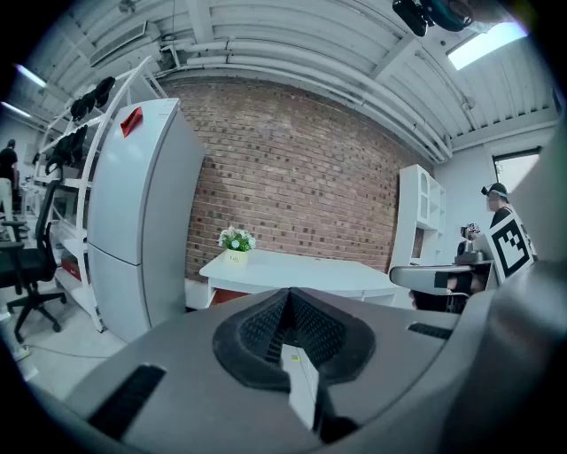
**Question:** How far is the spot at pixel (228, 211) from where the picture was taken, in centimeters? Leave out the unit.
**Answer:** 103.5

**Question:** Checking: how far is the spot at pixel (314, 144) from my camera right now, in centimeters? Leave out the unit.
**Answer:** 114.2

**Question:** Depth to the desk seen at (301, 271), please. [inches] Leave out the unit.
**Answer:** 28.6

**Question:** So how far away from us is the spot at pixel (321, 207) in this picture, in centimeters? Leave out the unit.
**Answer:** 118.0

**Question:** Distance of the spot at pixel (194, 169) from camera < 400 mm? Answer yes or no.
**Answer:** no

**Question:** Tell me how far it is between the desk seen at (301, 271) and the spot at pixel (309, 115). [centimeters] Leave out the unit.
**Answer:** 143.7

